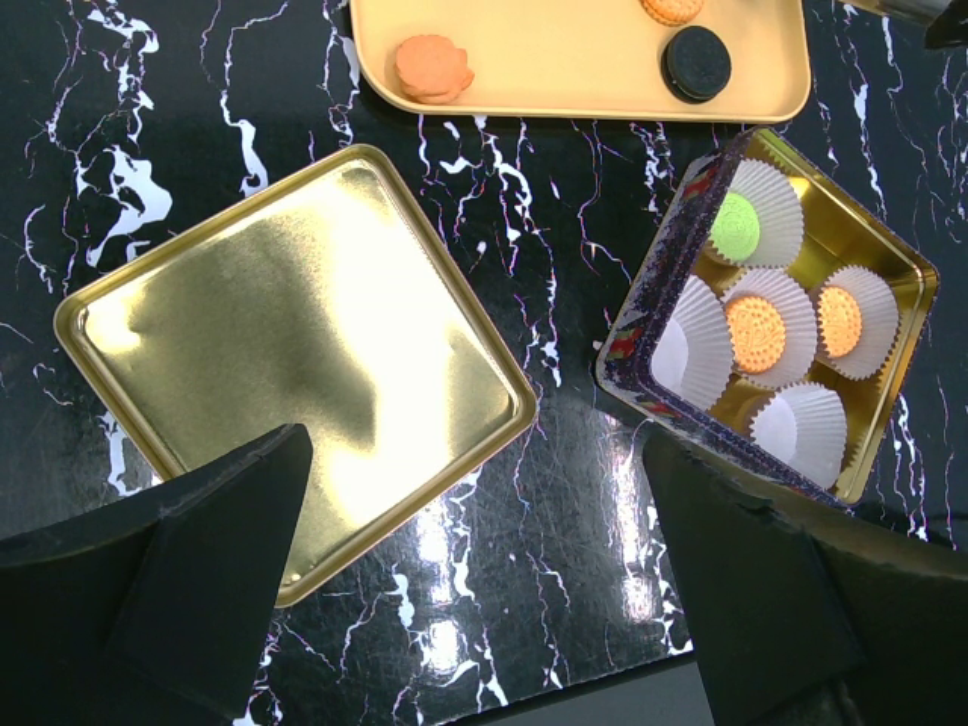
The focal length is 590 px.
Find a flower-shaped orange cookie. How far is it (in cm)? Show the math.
Pixel: (433, 65)
Opposite edges: (395, 70), (471, 70)
Size in the image = 471 − 395 = 76 px
Actual size ≈ 4.0 cm
Depth = focal length × actual size ÷ size in the image = 590 × 4.0 ÷ 76 = 31.1 cm
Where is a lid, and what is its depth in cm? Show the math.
Pixel: (304, 377)
Opposite edges: (154, 468), (457, 270)
Size in the image = √((457 − 154)² + (468 − 270)²) = 362 px
Actual size ≈ 17.9 cm
Depth = focal length × actual size ÷ size in the image = 590 × 17.9 ÷ 362 = 29.2 cm
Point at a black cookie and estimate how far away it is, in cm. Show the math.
Pixel: (696, 62)
Opposite edges: (670, 40), (721, 90)
Size in the image = √((721 − 670)² + (90 − 40)²) = 71 px
Actual size ≈ 4.5 cm
Depth = focal length × actual size ÷ size in the image = 590 × 4.5 ÷ 71 = 37.4 cm
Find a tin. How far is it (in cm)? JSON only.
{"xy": [893, 271], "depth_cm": 38.4}
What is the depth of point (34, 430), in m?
0.264
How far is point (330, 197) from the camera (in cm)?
30.6
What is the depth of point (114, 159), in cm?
27.8
